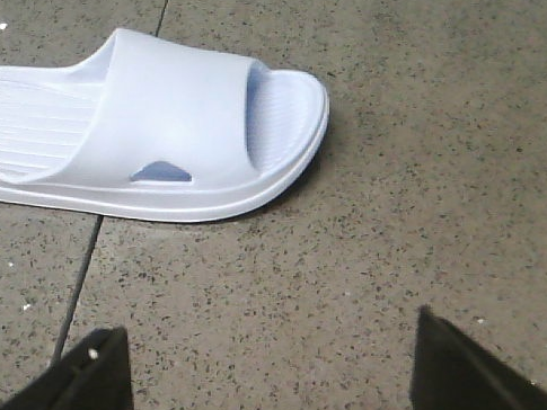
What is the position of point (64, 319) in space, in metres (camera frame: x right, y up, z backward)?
(-0.101, -0.056, -0.268)

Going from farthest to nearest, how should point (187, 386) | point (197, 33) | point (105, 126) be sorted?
point (197, 33) > point (105, 126) > point (187, 386)

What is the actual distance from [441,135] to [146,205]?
0.183m

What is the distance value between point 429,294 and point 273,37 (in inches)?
8.40

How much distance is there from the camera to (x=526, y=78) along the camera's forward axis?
1.233 ft

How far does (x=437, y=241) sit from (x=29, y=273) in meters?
0.213

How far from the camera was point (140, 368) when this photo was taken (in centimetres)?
25.5

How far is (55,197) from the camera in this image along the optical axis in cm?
29.3

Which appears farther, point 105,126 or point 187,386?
point 105,126

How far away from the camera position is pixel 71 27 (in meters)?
0.395

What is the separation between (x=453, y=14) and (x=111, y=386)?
39.2cm

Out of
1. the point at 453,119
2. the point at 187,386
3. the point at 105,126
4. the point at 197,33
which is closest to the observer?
the point at 187,386

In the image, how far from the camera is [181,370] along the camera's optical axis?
0.255 metres

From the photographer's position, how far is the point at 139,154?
0.911 feet

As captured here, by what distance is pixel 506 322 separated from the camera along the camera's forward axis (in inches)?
10.80

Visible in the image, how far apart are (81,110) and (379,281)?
0.622 feet

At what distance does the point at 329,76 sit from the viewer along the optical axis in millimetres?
373

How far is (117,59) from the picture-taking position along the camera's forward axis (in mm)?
288

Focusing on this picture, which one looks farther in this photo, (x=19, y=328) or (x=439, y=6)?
(x=439, y=6)

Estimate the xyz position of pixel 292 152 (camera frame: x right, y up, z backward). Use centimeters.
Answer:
(1.0, 2.8, -29.8)

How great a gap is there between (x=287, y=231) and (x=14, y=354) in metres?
0.146

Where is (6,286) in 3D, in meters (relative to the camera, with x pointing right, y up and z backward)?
(-0.134, -0.041, -0.277)

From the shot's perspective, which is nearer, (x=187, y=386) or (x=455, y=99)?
(x=187, y=386)
